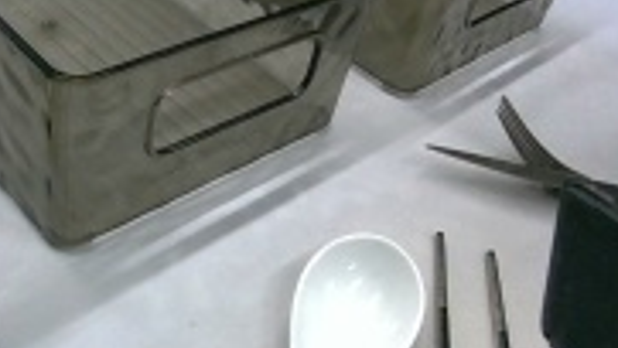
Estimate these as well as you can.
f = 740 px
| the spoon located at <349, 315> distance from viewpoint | 269 millimeters. |
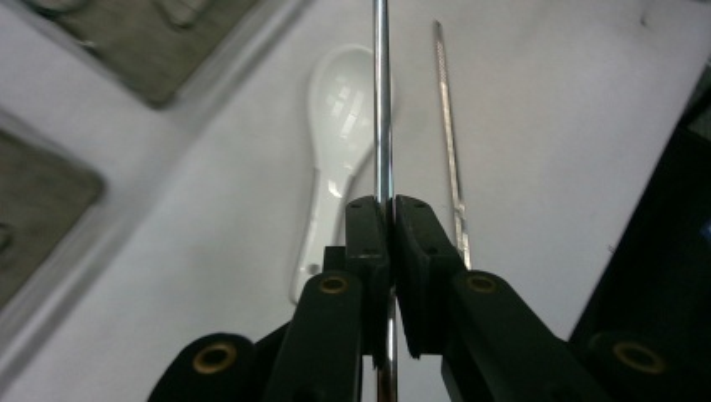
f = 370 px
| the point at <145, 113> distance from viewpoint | 199 millimeters. |
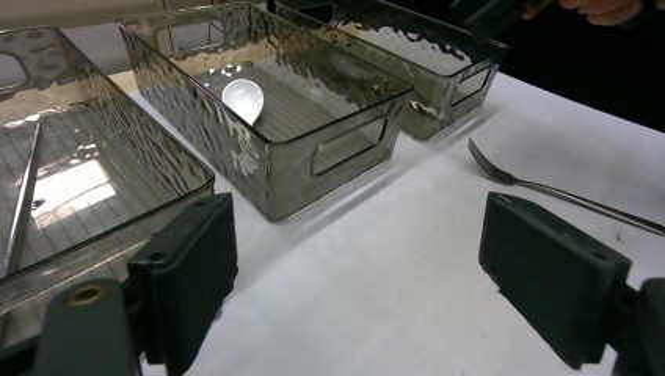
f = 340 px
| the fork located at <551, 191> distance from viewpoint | 328 millimeters. |
